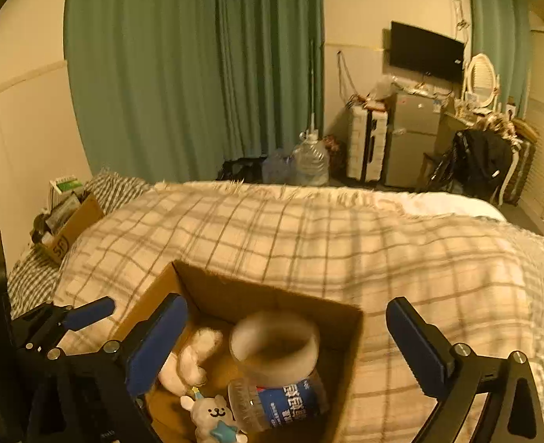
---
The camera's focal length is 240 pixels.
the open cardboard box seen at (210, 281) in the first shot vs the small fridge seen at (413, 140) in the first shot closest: The open cardboard box
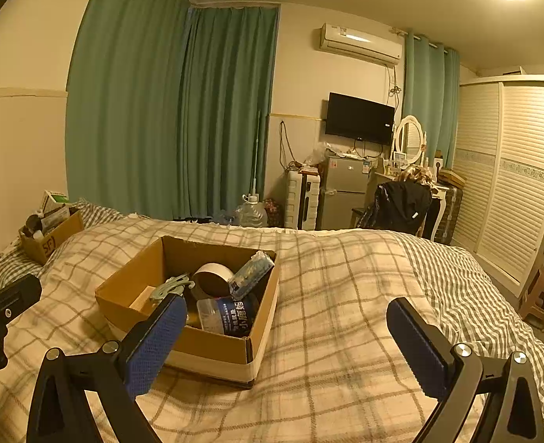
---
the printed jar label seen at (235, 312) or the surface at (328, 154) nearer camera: The printed jar label seen at (235, 312)
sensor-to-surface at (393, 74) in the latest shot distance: 2.030 m
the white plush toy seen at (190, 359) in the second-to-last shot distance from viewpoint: 0.228 m
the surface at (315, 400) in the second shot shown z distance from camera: 0.177 m
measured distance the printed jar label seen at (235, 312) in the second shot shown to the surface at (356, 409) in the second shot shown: 0.205 m
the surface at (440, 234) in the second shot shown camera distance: 2.189 m
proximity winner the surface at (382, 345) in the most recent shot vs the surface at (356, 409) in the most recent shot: The surface at (356, 409) in the most recent shot
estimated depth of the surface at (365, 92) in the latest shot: 2.103 m
